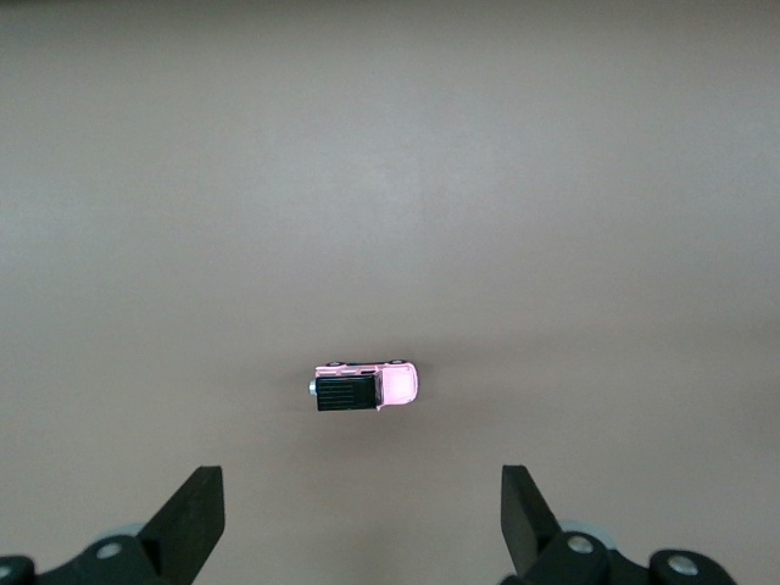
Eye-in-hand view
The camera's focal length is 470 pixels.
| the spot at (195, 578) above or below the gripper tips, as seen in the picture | below |
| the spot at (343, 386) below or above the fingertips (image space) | above |
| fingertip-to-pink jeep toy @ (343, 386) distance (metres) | 0.401 |
